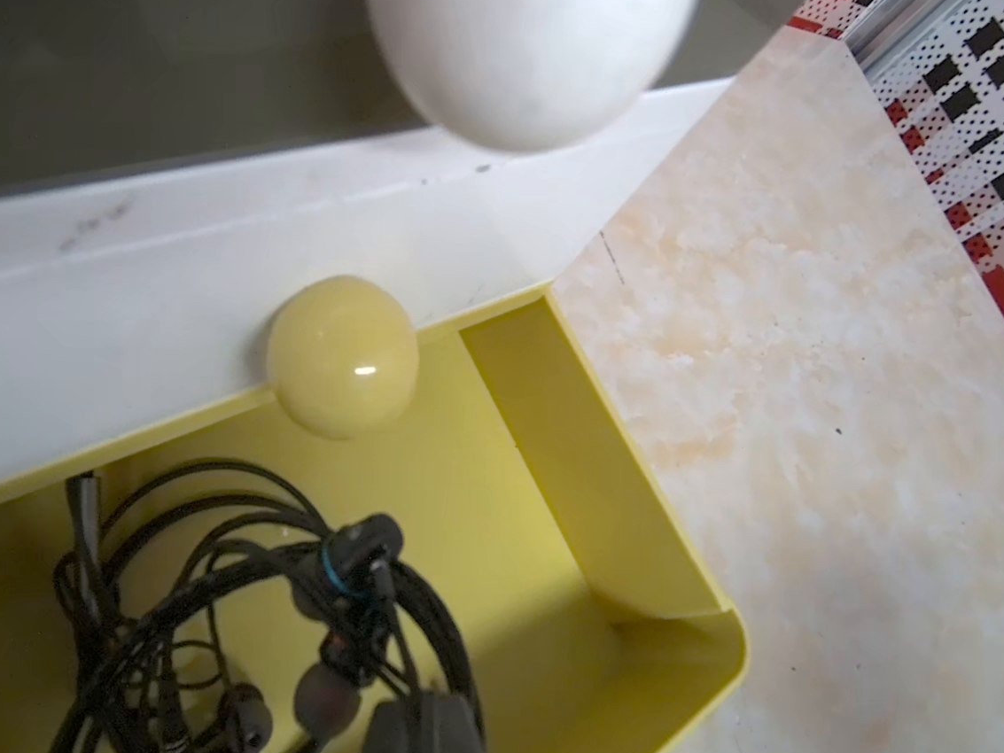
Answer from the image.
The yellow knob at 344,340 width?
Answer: 2.7 cm, roughly.
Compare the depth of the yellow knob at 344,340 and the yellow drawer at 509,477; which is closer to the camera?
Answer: the yellow knob
